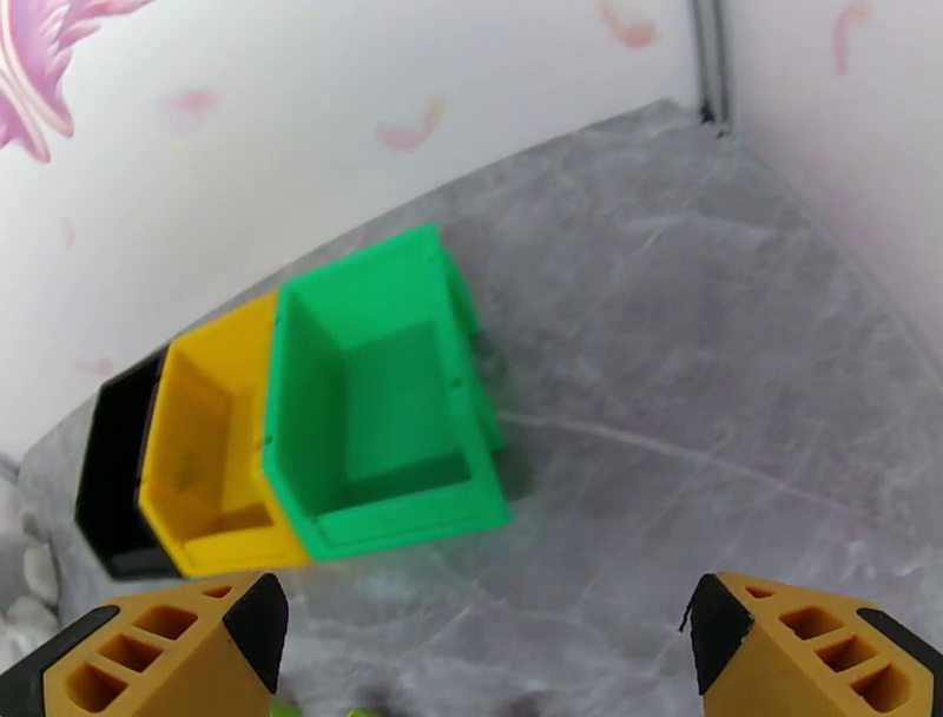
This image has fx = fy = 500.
Q1. Splitting the image down the middle and listing items per half, on which half's list, left or right, does the black bin at (119, 535) appear?
A1. Left.

Q2. For a narrow frame that holds only half the photo, right or left, which half should go in so the black bin at (119, 535) is included?
A2. Left.

